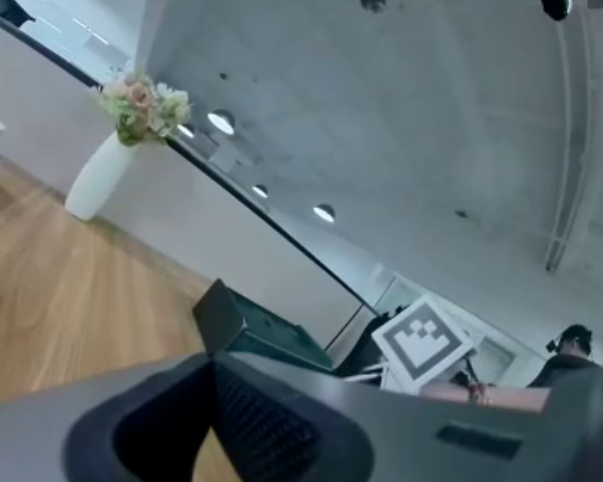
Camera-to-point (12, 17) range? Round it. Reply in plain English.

The depth is 0.36 m.

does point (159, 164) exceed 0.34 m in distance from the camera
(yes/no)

yes

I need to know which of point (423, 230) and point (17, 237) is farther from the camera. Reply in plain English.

My answer is point (423, 230).

